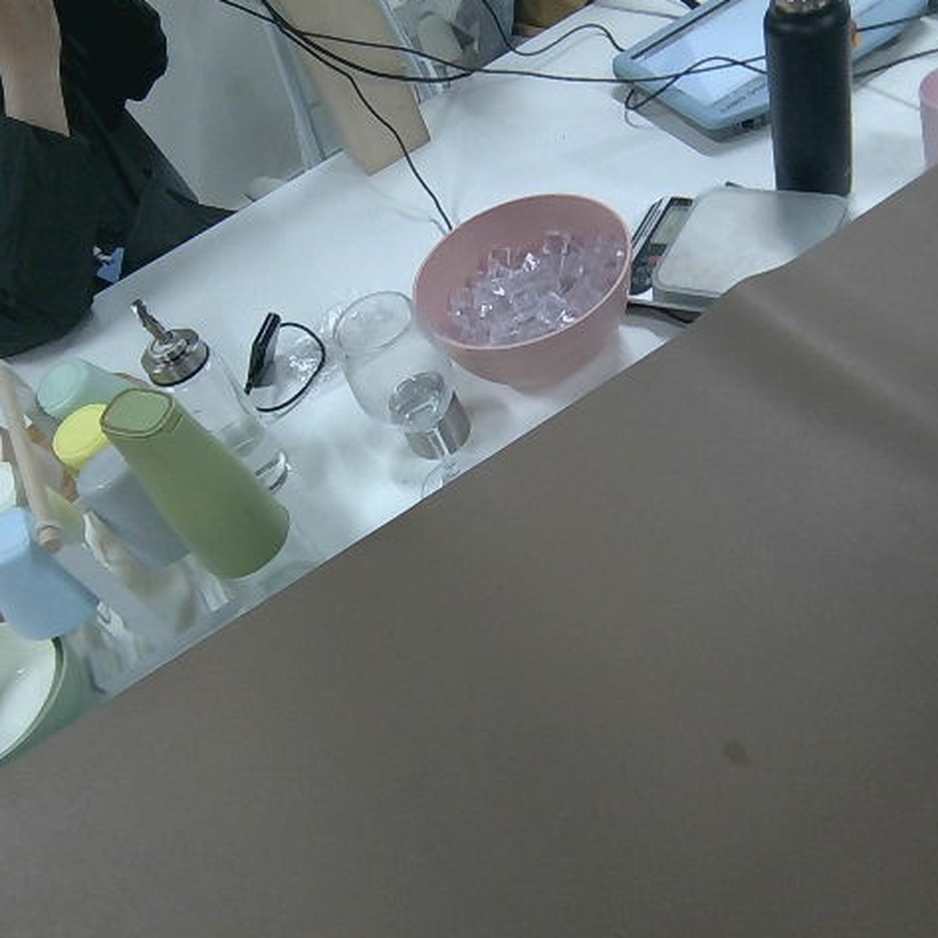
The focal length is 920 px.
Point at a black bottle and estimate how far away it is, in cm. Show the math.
Position in the image: (808, 16)
Edges: (771, 91), (850, 90)
Span in the image = √((850 − 771)² + (91 − 90)²) = 79 px
Physical span ≈ 6.6 cm
Depth = focal length × physical span ÷ span in the image = 920 × 6.6 ÷ 79 = 76.9 cm
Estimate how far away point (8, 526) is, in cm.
66.3
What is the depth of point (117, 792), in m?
0.574
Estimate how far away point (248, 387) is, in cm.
93.4
